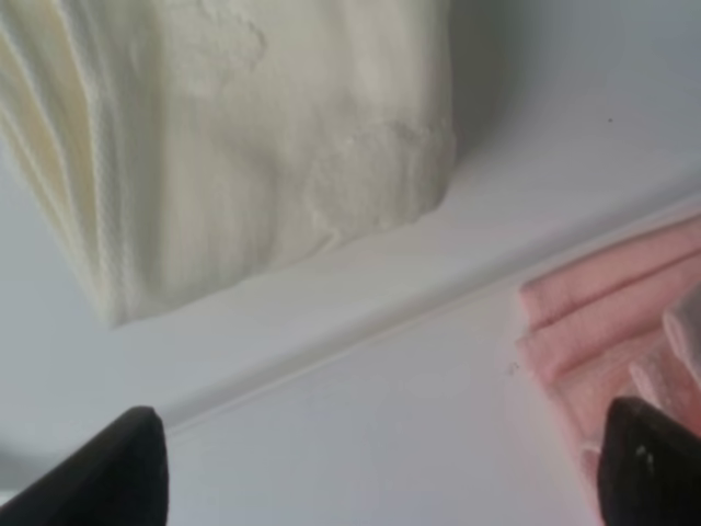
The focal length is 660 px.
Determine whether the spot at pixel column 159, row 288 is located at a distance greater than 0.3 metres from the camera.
no
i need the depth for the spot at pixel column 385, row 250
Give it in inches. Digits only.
9.0
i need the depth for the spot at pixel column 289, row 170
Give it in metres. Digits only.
0.179
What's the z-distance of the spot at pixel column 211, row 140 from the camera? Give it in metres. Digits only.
0.177
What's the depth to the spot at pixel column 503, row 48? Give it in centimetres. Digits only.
21.6
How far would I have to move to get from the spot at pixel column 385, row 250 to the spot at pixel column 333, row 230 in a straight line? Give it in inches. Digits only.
1.8
